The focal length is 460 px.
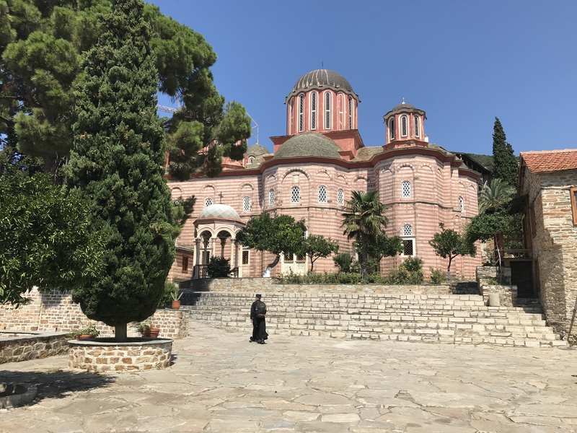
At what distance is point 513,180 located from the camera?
36.8 m

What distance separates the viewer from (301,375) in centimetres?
694

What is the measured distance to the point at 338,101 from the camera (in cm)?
3316

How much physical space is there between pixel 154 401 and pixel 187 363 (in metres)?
2.99

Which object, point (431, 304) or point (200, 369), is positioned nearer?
point (200, 369)

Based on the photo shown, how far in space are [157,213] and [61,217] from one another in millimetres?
2681

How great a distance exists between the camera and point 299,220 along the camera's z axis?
26.8m

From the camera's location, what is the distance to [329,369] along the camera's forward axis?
24.7 feet

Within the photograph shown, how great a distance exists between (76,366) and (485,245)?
1096 inches

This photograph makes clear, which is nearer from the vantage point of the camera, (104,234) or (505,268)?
(104,234)

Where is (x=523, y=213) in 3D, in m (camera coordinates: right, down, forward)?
(8.39, -0.12, 16.30)

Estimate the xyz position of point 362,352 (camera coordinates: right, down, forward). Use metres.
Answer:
(1.59, 2.93, 9.87)

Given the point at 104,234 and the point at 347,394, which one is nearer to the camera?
the point at 347,394

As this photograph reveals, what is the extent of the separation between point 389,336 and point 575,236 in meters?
5.40

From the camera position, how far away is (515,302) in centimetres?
1416

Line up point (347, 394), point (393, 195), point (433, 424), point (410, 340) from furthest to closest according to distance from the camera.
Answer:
point (393, 195) > point (410, 340) > point (347, 394) > point (433, 424)

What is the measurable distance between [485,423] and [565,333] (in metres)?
8.79

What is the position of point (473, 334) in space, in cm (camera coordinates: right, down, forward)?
(487, 311, 1205)

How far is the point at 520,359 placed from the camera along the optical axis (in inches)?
360

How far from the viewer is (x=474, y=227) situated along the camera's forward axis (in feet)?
55.3

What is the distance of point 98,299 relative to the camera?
737 centimetres

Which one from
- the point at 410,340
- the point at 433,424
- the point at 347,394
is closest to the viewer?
the point at 433,424

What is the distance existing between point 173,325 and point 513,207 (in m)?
12.0
